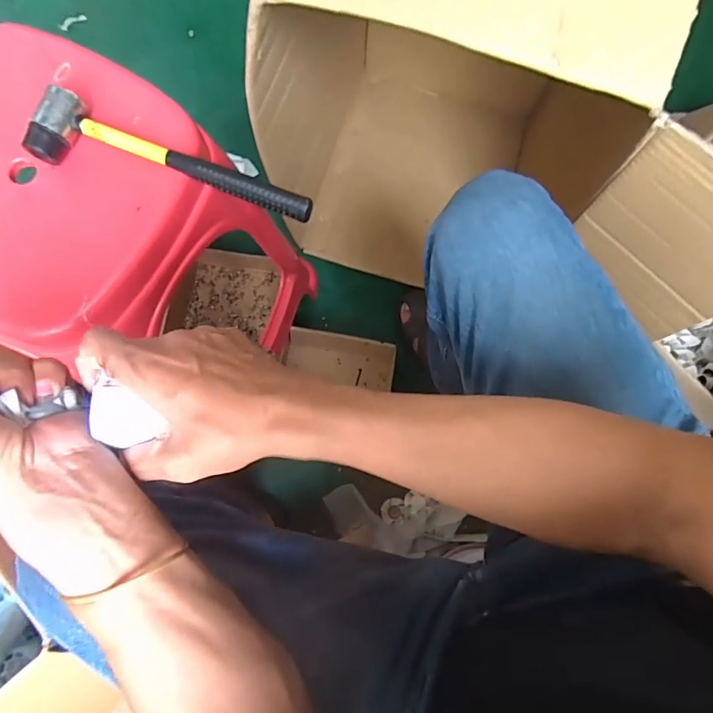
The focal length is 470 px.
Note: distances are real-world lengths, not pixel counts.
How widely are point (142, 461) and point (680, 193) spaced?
487 millimetres

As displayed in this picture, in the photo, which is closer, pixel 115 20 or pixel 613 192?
pixel 613 192

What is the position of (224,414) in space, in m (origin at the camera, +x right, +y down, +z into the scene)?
(-0.073, 0.032, 0.261)

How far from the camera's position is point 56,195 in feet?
1.389

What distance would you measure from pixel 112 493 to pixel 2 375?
3.58 inches

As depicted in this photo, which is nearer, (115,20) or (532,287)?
(532,287)

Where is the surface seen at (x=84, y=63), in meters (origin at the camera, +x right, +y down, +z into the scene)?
(-0.250, -0.270, 0.433)

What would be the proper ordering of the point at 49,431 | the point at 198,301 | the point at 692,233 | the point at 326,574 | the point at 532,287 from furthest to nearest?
the point at 198,301
the point at 692,233
the point at 326,574
the point at 532,287
the point at 49,431

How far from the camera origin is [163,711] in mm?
255

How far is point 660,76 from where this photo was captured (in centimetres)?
37.8

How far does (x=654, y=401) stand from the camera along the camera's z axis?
15.10 inches

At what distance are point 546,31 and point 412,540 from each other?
68.0 centimetres

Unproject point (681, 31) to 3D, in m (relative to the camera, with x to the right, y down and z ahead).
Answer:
(0.256, -0.255, 0.370)

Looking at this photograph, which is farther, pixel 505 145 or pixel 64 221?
pixel 505 145

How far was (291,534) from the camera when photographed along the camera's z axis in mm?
400

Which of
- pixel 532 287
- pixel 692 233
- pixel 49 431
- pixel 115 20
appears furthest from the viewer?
pixel 115 20

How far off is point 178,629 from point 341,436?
0.139 m

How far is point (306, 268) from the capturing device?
0.848m

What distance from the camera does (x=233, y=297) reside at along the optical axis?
85.5cm

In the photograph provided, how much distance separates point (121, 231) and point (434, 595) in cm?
43.0

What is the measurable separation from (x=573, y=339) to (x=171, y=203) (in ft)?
1.174

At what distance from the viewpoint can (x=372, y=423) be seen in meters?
0.264

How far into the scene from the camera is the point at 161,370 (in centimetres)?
26.5
